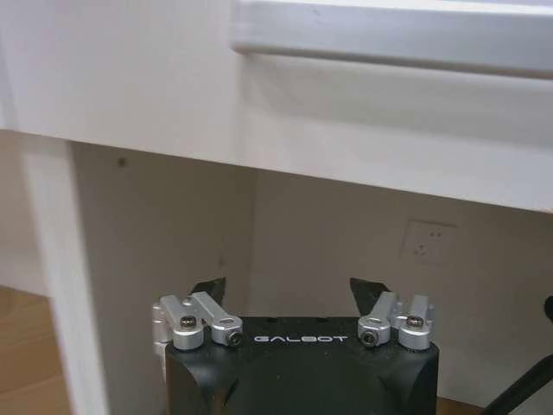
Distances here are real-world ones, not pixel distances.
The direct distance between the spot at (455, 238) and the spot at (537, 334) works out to 25.6 cm.
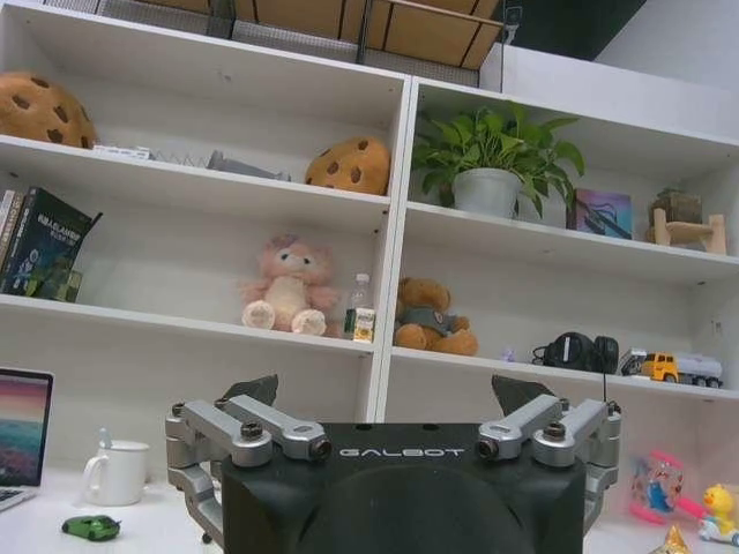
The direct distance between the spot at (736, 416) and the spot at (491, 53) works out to 128.8 cm.
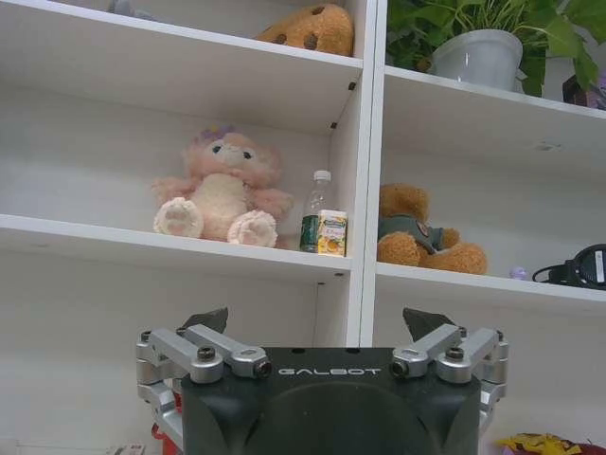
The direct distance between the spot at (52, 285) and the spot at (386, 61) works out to 84.3 cm.
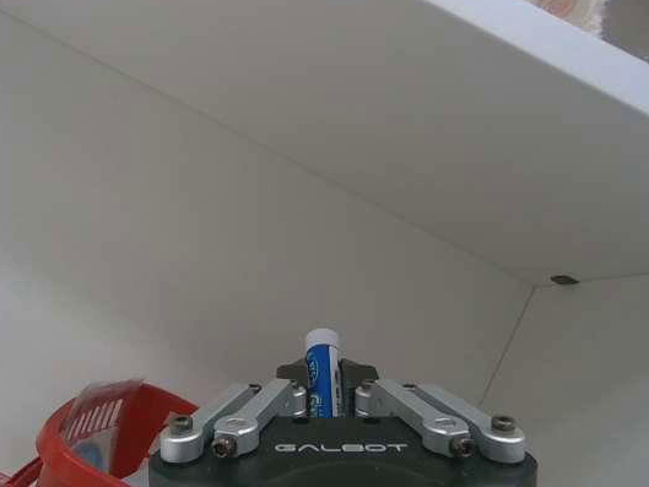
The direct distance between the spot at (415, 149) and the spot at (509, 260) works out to 14.7 cm.
